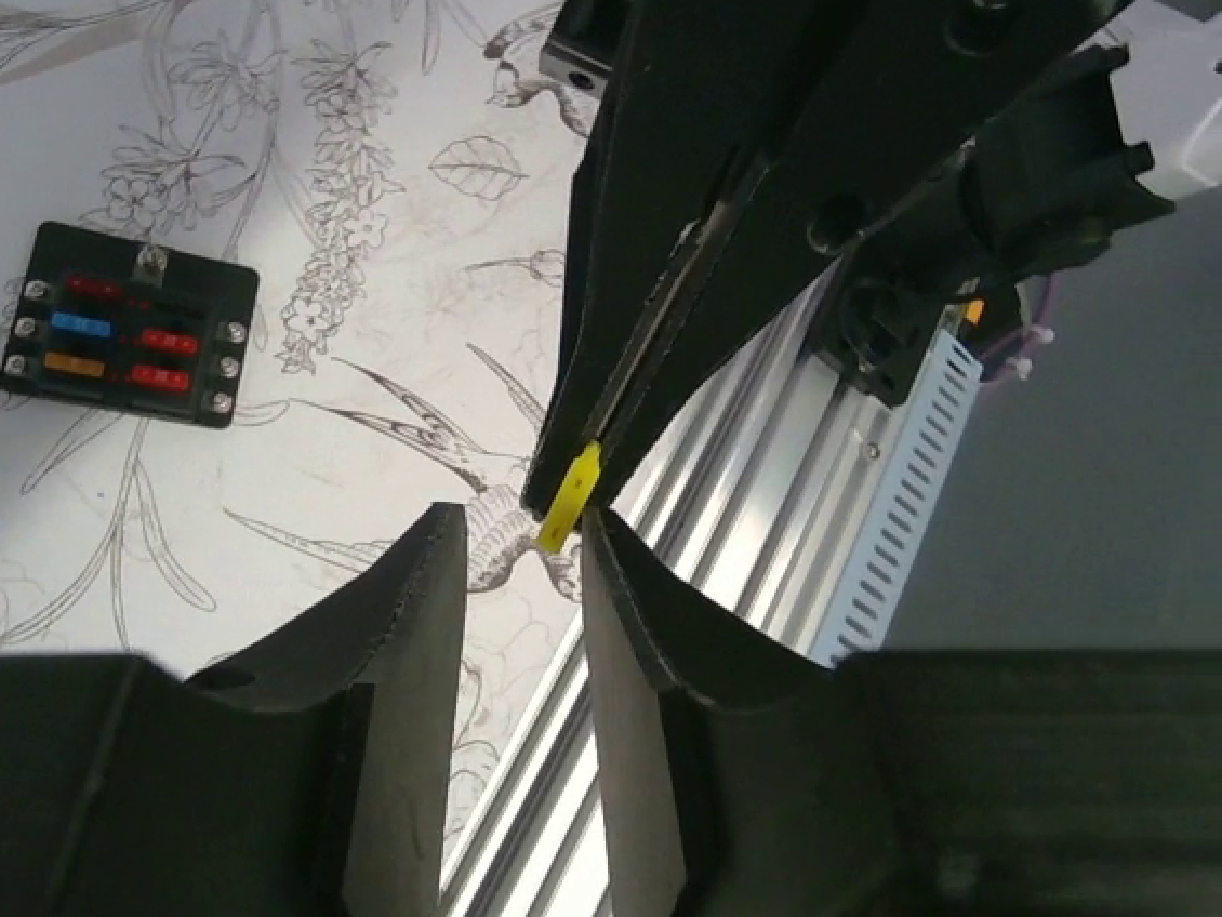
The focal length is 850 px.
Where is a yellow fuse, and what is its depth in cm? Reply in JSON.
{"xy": [569, 498], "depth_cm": 15.1}
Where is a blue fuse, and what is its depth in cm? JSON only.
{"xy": [65, 321], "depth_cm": 30.7}
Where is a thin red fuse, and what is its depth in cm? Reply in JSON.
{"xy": [148, 375], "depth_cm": 31.3}
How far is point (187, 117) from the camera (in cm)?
36.5
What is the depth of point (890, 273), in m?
0.47
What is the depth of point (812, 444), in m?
0.46
